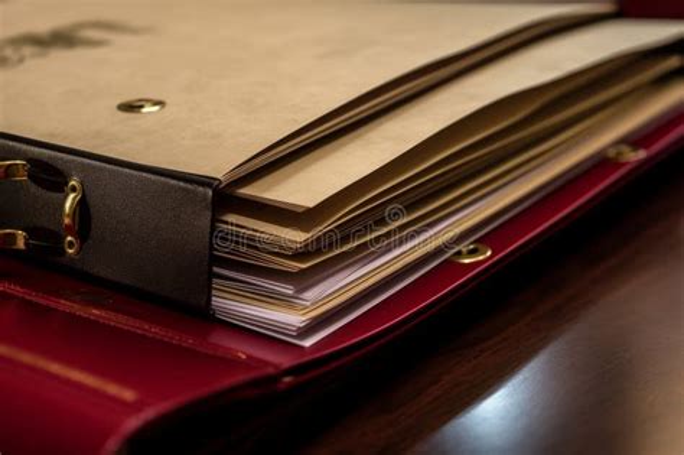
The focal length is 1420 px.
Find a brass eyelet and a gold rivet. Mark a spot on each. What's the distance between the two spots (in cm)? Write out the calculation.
Brass eyelet: pixel (472, 253), depth ~ 38.2 cm
Gold rivet: pixel (142, 106), depth ~ 39.9 cm
Offset across the image ~ 10.0 cm
Depth offset = 39.9 - 38.2 = 1.7 cm
Straight-line distance = sqrt(offset across the image**2 + depth offset**2) = sqrt(10.0**2 + 1.7**2) = 10.1 cm
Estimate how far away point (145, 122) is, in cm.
38.8
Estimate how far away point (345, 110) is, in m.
0.382
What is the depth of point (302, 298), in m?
0.344
